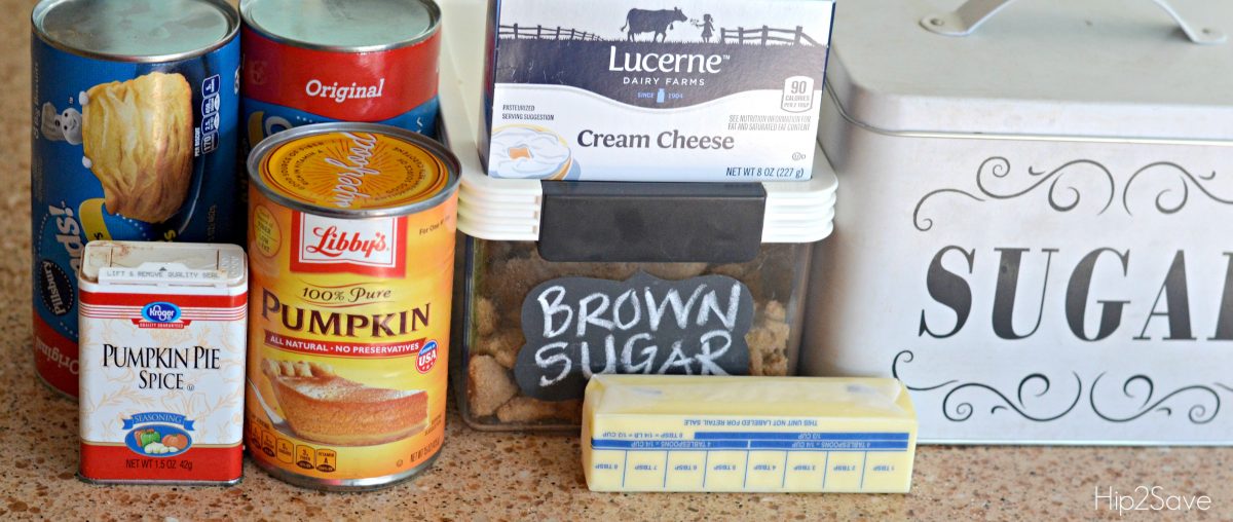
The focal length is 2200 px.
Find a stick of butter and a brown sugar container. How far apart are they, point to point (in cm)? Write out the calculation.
Stick of butter: pixel (747, 435), depth ≈ 80.0 cm
Brown sugar container: pixel (624, 288), depth ≈ 81.3 cm
Offset across the image ≈ 7.0 cm
Depth offset = 81.3 - 80.0 = 1.3 cm
Total distance = √(offset across the image² + depth offset²) = √(7.0² + 1.3²) = 7.1 cm
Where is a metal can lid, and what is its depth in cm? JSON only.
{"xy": [353, 171], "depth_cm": 77.0}
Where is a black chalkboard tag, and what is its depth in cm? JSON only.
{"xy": [630, 330], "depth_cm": 82.3}
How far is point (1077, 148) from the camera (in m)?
0.81
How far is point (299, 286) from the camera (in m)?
0.75
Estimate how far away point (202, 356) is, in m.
0.76
